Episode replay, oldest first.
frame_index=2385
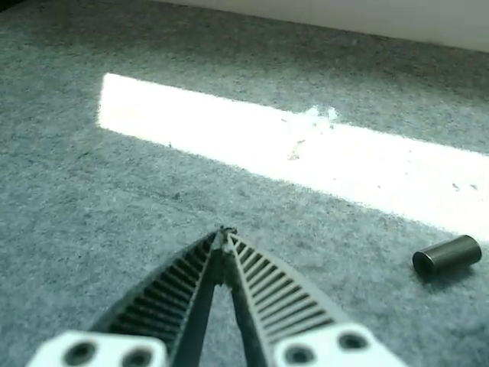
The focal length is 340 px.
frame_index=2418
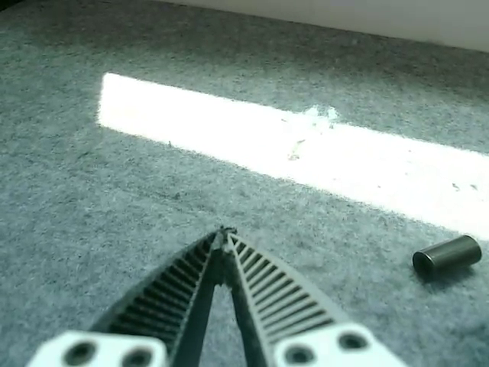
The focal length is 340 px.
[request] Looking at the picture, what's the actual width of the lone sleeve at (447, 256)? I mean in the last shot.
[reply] 0.016 m.
